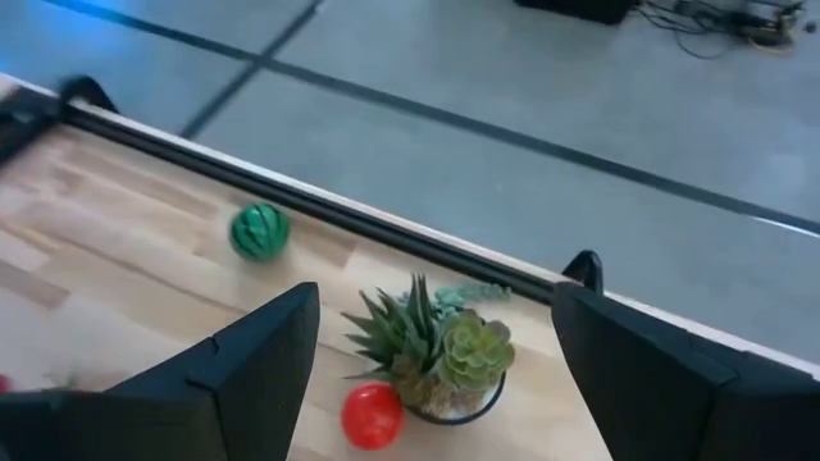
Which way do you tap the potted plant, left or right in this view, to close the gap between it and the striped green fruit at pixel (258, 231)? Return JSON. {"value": "left"}
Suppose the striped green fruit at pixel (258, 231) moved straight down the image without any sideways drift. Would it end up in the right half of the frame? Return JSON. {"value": "no"}
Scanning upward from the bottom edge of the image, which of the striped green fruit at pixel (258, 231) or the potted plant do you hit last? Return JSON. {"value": "the striped green fruit"}
